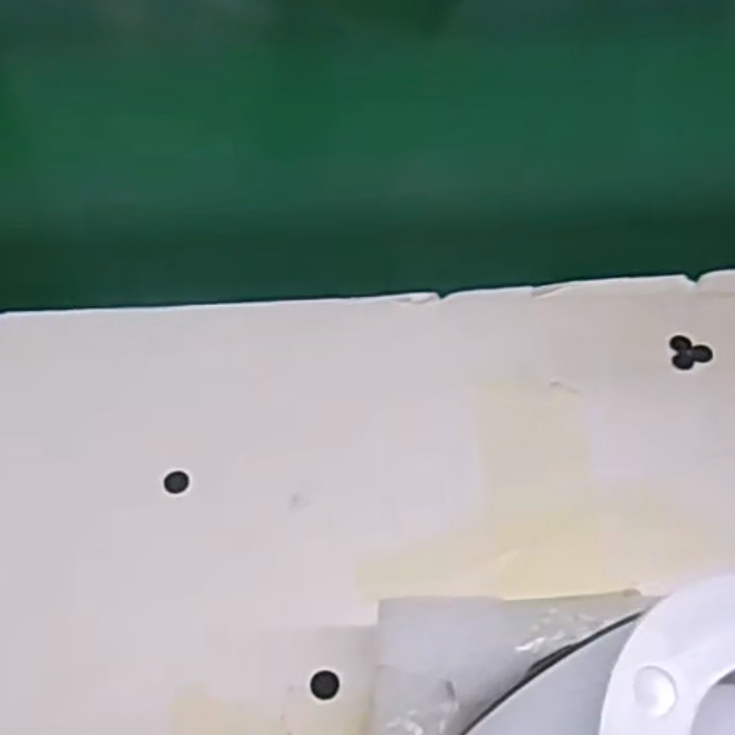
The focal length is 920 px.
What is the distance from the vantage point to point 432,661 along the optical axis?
0.293 metres

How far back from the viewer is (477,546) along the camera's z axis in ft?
1.177

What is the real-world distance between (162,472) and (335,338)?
0.100 metres

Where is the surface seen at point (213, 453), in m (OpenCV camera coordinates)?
(-0.066, 0.037, 0.394)

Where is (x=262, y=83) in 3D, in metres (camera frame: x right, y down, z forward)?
(-0.141, -0.379, 1.241)

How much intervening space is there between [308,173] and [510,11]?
342 mm

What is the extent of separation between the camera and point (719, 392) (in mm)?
406

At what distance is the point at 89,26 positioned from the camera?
3.871 ft

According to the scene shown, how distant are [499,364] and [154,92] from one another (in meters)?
0.965

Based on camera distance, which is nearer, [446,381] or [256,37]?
[446,381]

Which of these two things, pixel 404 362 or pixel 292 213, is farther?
pixel 292 213

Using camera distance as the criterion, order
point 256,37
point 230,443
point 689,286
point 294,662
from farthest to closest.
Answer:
point 256,37, point 689,286, point 230,443, point 294,662

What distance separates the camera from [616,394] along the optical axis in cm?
40.5

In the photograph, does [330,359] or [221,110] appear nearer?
[330,359]

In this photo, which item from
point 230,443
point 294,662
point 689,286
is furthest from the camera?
point 689,286

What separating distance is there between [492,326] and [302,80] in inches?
35.08

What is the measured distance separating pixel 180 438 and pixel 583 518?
0.568ft

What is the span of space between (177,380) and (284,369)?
0.162 feet

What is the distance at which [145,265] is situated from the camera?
1.326 m

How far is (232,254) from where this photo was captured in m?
1.339

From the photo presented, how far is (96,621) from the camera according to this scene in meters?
0.352

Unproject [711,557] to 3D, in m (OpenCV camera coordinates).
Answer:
(0.133, 0.074, 0.355)

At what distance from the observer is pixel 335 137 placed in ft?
4.152
